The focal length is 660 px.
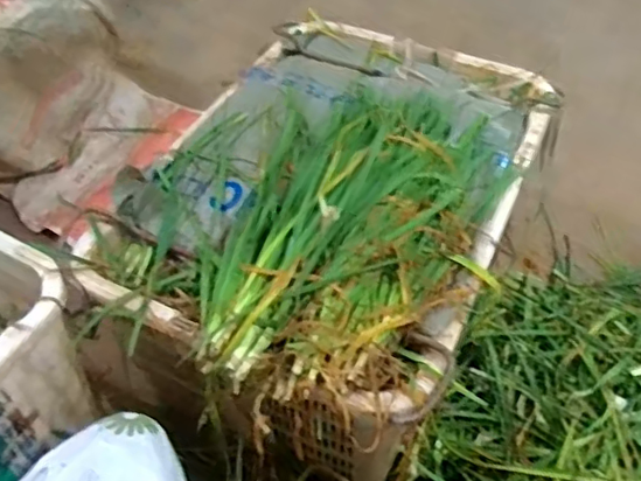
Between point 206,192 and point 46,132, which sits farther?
point 46,132

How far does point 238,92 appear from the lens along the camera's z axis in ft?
3.39

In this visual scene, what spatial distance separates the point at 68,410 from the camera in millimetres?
937

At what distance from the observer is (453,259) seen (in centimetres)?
78.9

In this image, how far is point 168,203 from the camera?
35.33 inches

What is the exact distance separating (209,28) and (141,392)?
1.42 meters

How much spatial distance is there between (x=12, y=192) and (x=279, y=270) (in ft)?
3.31

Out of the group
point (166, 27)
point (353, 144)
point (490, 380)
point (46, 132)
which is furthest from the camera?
point (166, 27)

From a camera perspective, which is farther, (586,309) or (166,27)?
(166,27)

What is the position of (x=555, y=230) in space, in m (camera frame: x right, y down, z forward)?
(0.484, -0.020, 1.359)

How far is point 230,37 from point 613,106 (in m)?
1.19

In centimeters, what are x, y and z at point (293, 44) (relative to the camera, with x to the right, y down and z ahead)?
(-4.8, -34.8, 117.4)

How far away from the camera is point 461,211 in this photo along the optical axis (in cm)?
86.5

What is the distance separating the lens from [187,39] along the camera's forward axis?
2139 millimetres

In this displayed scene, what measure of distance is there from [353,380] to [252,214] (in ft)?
0.89

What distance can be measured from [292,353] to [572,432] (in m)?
0.44

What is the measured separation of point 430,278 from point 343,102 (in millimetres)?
361

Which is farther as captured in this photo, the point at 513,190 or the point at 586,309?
the point at 586,309

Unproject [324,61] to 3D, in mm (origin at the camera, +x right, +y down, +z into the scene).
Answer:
(6, -320, 1178)

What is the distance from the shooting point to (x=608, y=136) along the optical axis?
66.16 inches

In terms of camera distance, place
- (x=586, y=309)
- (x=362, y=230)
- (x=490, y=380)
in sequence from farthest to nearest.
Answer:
(x=586, y=309) > (x=490, y=380) > (x=362, y=230)

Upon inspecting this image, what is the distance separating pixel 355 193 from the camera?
0.82m

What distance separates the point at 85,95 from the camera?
1601 millimetres
